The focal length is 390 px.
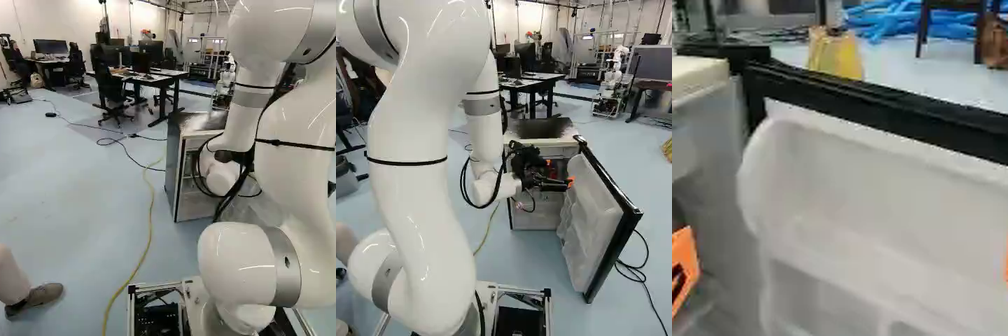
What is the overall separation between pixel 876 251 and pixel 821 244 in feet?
0.187

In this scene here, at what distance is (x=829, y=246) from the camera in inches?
15.76

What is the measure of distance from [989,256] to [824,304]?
240 mm

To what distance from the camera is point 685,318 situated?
0.607 m

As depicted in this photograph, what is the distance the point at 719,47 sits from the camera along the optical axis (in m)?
0.385

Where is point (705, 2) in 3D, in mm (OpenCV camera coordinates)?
(-1012, -1250, 2945)

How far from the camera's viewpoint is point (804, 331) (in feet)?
1.575

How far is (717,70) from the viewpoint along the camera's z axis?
0.385m

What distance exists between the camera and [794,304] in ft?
1.621

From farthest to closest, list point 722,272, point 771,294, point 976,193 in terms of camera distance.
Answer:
point 722,272 → point 771,294 → point 976,193

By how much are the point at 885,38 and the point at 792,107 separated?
10.196 ft

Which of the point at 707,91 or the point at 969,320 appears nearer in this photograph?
the point at 969,320

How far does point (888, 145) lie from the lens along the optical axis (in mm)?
326

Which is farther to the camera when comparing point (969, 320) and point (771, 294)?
point (771, 294)

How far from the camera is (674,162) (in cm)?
49.0

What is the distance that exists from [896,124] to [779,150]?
12.6cm

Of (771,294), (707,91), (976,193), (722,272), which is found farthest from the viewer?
(722,272)

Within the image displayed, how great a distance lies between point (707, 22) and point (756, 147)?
304.0cm

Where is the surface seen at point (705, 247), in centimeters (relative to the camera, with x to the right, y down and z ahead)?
(-20.9, 12.4, 62.3)

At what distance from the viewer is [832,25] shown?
3160 millimetres

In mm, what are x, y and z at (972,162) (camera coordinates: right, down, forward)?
(100, -4, 295)

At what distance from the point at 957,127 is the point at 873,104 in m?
0.071
